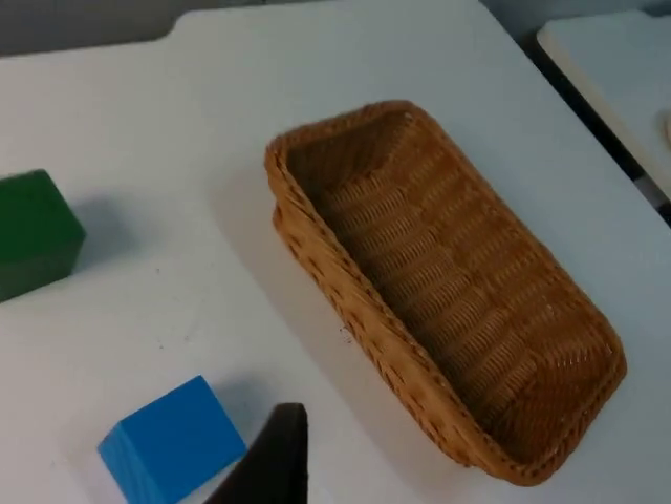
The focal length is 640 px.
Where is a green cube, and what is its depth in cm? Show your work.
Pixel: (31, 236)
Opposite edges: (42, 170), (42, 286)
Apparent size = 286 - 170 = 116 px
Real size ≈ 6.9 cm
Depth = focal length · real size / apparent size = 640 · 6.9 / 116 = 38.1 cm
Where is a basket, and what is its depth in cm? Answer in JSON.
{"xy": [316, 257], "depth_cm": 47.1}
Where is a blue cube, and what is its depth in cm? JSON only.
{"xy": [173, 442], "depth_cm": 33.3}
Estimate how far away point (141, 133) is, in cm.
50.5
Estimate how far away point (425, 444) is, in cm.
46.6
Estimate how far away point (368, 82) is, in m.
0.695
